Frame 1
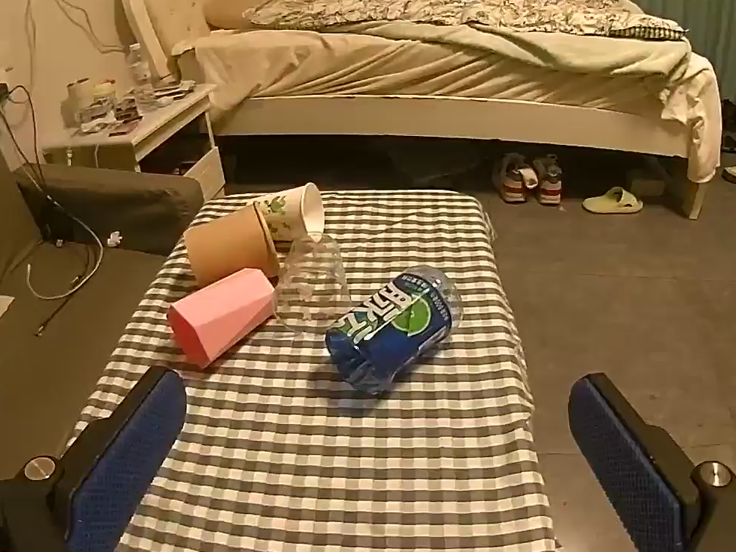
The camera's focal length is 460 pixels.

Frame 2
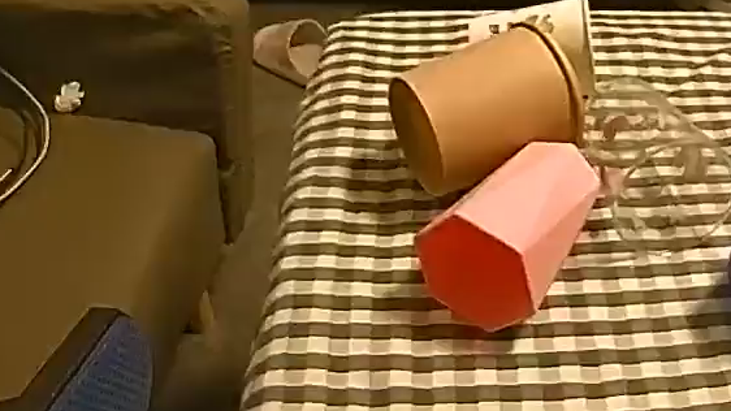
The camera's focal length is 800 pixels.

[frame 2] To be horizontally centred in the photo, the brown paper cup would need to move left.
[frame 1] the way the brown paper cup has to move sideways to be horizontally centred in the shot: right.
